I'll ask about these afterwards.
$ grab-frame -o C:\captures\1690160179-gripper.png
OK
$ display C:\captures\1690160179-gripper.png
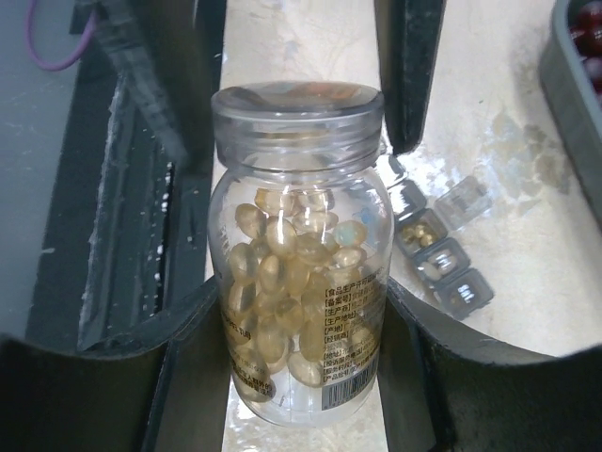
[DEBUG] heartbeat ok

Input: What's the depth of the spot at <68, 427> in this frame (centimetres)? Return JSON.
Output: {"value_cm": 4.9}
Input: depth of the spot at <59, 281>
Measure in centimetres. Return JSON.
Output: {"value_cm": 32.2}
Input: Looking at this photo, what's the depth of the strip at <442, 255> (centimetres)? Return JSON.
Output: {"value_cm": 28.8}
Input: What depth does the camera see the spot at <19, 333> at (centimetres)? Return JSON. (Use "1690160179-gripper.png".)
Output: {"value_cm": 31.3}
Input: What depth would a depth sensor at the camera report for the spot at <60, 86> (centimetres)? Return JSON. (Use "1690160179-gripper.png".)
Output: {"value_cm": 37.4}
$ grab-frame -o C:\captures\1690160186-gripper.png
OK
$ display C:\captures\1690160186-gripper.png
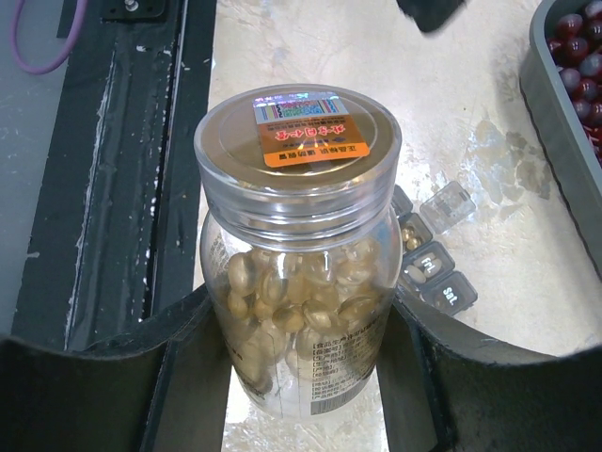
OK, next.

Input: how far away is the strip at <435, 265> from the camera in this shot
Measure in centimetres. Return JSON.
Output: {"value_cm": 29.2}
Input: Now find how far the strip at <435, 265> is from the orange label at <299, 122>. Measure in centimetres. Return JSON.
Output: {"value_cm": 24.9}
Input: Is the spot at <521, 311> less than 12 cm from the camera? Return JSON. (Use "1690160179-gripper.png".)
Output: {"value": false}
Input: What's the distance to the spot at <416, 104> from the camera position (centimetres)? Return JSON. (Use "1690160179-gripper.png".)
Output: {"value_cm": 7.4}
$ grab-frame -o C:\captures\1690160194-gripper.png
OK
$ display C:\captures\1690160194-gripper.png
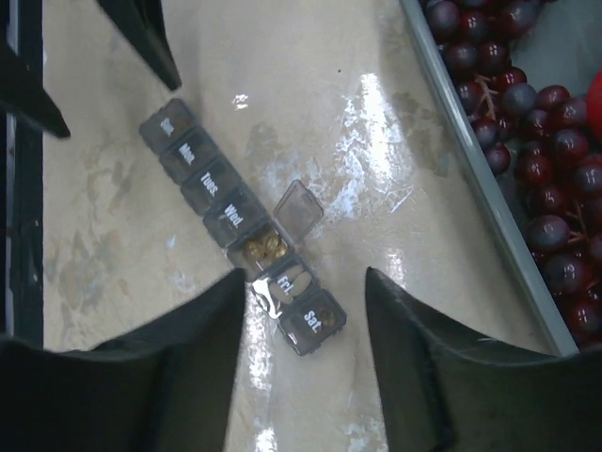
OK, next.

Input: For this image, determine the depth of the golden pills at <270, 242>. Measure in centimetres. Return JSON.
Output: {"value_cm": 25.2}
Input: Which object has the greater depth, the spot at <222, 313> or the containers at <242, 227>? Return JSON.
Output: {"value": "containers at <242, 227>"}
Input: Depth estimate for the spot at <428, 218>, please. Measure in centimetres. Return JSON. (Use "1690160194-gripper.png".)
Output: {"value_cm": 25.2}
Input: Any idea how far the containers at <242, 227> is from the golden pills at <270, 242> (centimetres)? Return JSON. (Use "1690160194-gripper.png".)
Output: {"value_cm": 2.2}
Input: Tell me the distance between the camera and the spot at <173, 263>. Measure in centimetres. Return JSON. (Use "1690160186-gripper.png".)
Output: {"value_cm": 32.9}
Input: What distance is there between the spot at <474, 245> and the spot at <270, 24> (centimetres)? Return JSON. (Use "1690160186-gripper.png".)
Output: {"value_cm": 30.2}
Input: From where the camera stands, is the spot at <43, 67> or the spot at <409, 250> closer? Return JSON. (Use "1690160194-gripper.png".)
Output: {"value": "spot at <409, 250>"}
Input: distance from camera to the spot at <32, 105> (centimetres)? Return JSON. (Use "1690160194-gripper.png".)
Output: {"value_cm": 21.8}
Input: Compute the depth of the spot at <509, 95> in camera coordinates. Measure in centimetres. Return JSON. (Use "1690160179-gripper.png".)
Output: {"value_cm": 33.8}
